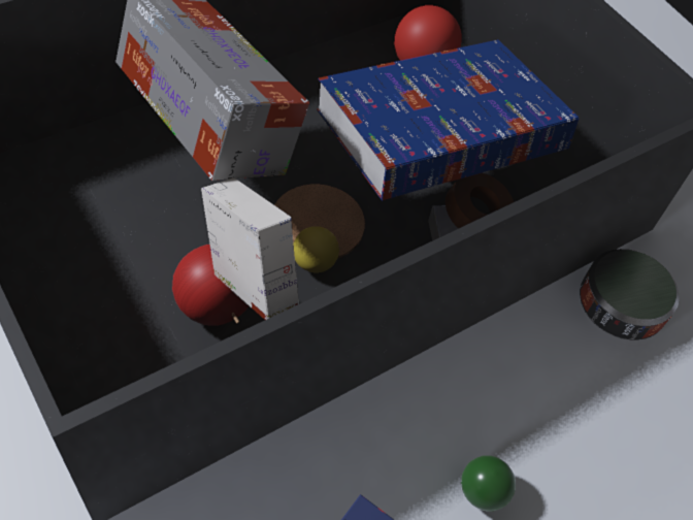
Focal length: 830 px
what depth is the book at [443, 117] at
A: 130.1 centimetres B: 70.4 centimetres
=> B
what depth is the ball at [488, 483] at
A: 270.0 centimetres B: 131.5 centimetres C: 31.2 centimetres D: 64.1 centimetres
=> D
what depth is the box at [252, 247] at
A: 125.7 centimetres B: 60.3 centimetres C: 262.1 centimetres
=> B
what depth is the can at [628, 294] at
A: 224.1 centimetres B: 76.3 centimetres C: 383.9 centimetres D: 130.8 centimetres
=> B
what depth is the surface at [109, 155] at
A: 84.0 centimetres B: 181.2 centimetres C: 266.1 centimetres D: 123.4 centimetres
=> A
